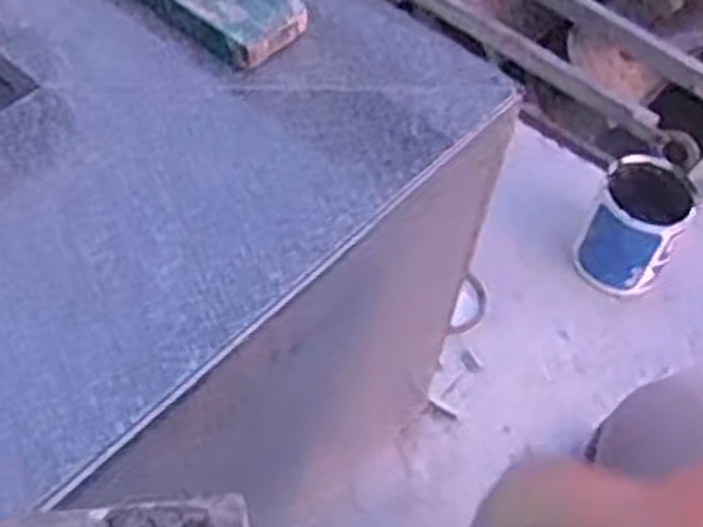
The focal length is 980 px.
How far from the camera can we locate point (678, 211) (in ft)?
3.56

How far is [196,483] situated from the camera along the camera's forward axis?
62.6 cm

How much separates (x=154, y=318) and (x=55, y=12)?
26.8 cm

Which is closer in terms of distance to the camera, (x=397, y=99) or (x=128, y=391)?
(x=128, y=391)

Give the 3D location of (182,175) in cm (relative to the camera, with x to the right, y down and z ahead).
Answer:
(-10.1, -5.2, 58.5)

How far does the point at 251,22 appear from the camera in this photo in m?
0.64

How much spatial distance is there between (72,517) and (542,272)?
913 mm

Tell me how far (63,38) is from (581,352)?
668 millimetres

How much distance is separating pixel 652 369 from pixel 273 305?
654 millimetres

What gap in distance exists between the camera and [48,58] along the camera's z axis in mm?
638

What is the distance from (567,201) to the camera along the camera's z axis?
1.22 metres

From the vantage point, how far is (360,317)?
28.70 inches

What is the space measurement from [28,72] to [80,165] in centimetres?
9.4

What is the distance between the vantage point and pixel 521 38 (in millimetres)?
2307

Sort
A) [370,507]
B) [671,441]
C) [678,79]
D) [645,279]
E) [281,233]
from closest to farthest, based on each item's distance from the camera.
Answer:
[671,441]
[281,233]
[370,507]
[645,279]
[678,79]

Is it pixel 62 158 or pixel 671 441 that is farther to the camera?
pixel 62 158

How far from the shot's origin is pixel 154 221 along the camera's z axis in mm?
559

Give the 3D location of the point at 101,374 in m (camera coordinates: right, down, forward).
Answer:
(-0.127, 0.057, 0.495)

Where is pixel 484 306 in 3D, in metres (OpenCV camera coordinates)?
(0.147, 0.048, 1.102)

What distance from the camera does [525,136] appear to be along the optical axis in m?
1.28

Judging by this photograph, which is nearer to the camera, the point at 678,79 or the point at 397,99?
the point at 397,99

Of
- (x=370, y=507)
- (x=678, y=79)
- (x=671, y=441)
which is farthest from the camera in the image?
(x=678, y=79)

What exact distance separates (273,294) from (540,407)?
57.3 centimetres
